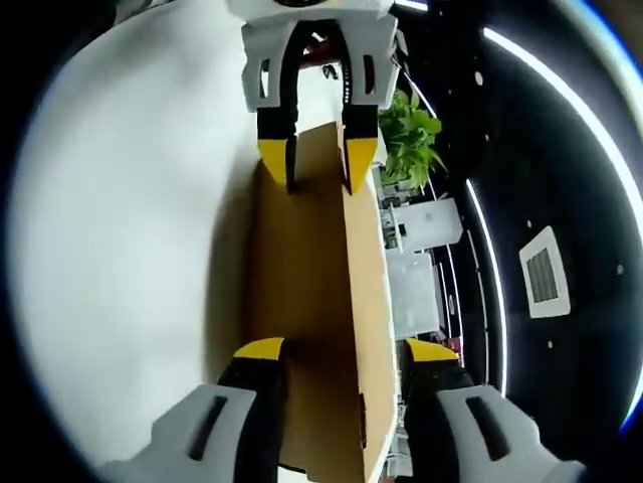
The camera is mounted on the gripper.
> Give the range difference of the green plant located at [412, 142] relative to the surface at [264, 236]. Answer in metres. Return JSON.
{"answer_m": 0.434}
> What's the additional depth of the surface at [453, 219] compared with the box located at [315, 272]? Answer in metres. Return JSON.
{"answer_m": 4.970}
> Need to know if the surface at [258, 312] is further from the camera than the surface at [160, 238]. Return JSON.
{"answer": true}
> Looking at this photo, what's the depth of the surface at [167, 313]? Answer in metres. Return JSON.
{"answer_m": 0.095}
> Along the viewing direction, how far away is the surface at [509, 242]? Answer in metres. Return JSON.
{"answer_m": 2.952}
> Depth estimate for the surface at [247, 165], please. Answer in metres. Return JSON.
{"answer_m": 0.196}
